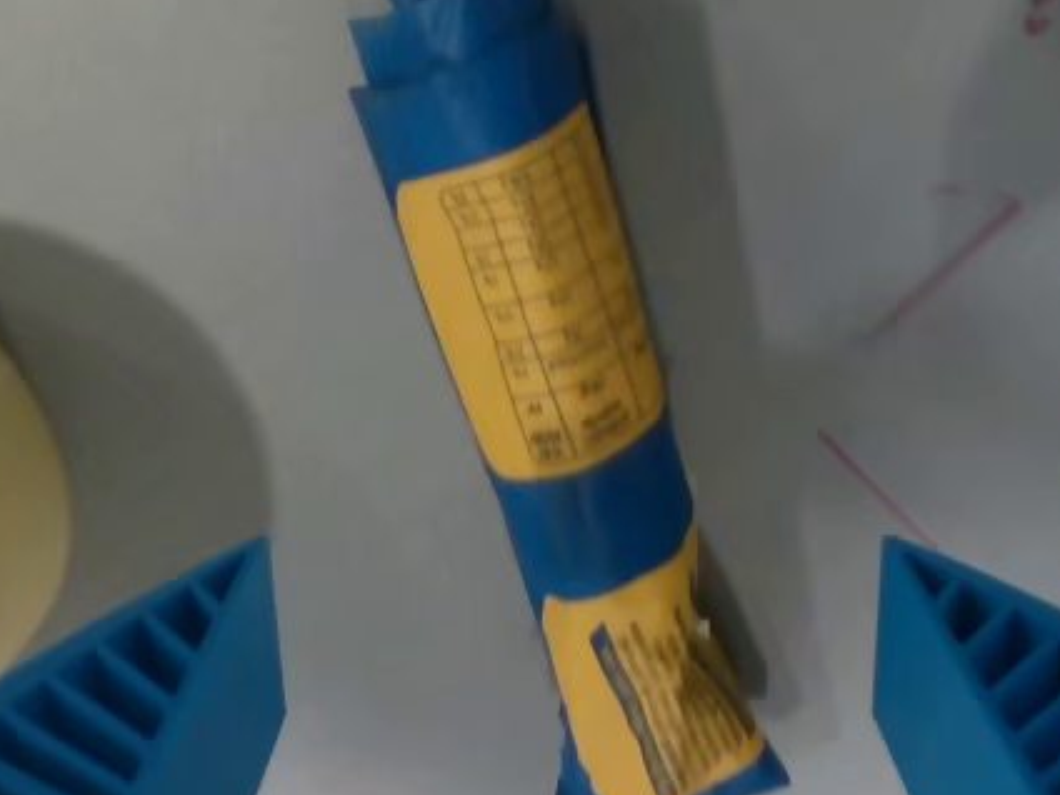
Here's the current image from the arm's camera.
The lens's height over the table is twenty-five centimetres.
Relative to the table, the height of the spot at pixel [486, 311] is three centimetres.
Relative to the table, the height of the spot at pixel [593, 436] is three centimetres.
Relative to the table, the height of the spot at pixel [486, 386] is three centimetres.
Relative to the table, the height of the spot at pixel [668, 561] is three centimetres.
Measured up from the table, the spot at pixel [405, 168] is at three centimetres.
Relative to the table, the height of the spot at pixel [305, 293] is zero centimetres.
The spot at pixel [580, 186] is three centimetres above the table.
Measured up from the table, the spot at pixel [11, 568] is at three centimetres.
